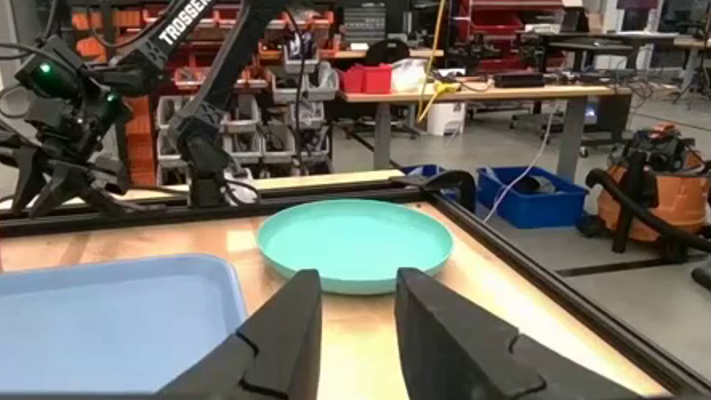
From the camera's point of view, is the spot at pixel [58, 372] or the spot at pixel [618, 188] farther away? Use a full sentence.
Of the spot at pixel [618, 188] and the spot at pixel [58, 372], the one with the larger depth is the spot at pixel [618, 188].
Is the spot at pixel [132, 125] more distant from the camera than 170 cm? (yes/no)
yes
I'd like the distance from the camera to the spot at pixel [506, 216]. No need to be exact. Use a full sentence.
The range from the camera to the spot at pixel [506, 216] is 298 cm.
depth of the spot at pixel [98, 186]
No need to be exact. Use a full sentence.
The estimated depth of the spot at pixel [98, 186] from the camera is 73 cm.
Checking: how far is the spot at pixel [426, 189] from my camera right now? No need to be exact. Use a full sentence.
In this image, the depth of the spot at pixel [426, 189] is roughly 88 cm.
